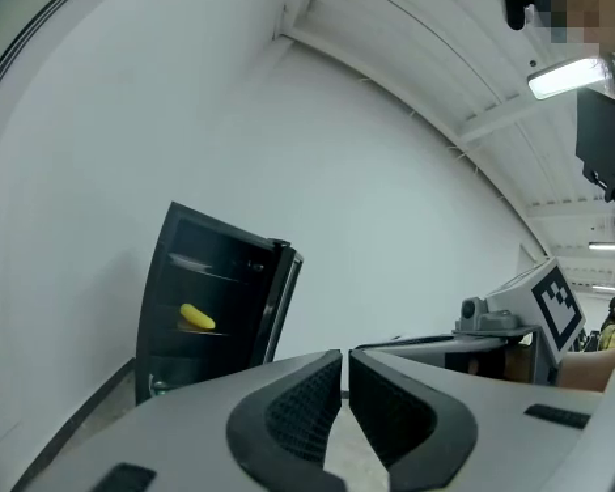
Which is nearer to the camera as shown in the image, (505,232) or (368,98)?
(368,98)

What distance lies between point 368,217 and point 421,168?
2.725ft

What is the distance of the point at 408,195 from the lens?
159.4 cm

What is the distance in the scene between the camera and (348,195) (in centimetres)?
146.3

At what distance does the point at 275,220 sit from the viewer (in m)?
1.35

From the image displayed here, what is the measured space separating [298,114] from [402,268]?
1.52 meters

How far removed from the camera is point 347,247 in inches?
57.59

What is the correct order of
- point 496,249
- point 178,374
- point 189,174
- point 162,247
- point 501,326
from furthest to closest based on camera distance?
point 496,249 > point 189,174 > point 178,374 > point 162,247 > point 501,326

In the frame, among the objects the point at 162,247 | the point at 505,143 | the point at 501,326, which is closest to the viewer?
the point at 501,326

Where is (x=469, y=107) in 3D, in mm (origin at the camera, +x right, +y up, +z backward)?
(1558, 1449, -1348)

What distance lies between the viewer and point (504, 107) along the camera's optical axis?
3.428 ft

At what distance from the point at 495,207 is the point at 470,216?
2.227 feet

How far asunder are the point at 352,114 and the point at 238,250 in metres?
1.50

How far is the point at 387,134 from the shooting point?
1.55m

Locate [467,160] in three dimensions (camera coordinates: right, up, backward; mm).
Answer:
(1889, 1081, -1799)

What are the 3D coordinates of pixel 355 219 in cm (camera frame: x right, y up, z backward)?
(36.2, 20.9, -147.5)

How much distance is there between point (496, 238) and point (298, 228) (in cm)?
263.0

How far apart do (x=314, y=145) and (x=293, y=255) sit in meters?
1.07

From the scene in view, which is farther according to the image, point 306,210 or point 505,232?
point 505,232

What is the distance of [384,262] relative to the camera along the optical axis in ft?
5.02

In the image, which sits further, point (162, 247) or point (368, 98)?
point (368, 98)

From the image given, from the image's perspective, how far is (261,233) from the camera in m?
1.32

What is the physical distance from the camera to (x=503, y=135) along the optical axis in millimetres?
1366
